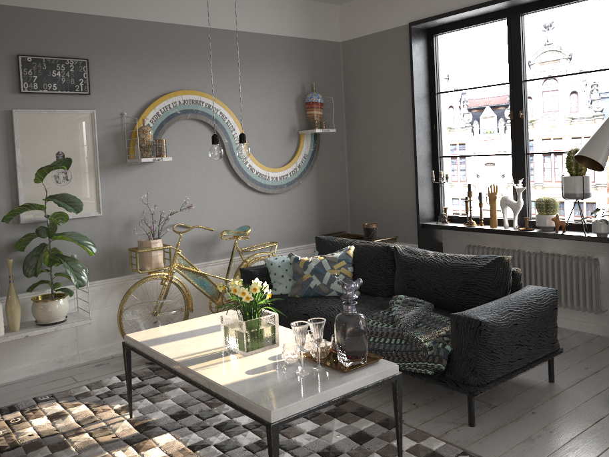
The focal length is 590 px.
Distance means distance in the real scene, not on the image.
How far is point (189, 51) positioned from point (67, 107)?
115cm

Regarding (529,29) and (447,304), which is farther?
(529,29)

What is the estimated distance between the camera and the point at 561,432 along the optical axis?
3.09 m

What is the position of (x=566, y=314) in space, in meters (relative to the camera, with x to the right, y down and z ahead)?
(2.08, 0.68, 4.75)

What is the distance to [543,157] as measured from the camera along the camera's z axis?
37018mm

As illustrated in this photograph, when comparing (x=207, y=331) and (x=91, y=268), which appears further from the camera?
(x=91, y=268)

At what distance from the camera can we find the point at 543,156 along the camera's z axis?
121 feet

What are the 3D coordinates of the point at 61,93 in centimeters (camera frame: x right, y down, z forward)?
(-178, -99, 427)

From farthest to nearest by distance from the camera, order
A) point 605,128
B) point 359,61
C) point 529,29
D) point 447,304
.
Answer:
point 529,29 > point 359,61 > point 447,304 > point 605,128

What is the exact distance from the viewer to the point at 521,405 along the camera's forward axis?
341cm

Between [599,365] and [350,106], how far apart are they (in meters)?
3.29

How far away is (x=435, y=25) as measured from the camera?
17.1ft

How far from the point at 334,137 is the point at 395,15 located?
4.41 feet

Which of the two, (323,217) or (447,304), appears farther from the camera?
(323,217)

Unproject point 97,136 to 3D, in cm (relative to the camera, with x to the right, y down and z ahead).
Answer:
(-158, -71, 449)

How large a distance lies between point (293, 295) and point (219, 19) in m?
2.50

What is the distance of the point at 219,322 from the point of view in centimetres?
356

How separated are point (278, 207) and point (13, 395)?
2662 mm

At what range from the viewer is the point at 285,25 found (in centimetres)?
551

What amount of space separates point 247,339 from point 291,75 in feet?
11.0

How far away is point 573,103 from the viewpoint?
35033 millimetres

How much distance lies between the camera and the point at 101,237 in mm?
4573

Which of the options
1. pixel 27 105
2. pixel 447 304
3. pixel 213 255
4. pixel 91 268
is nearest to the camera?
pixel 447 304
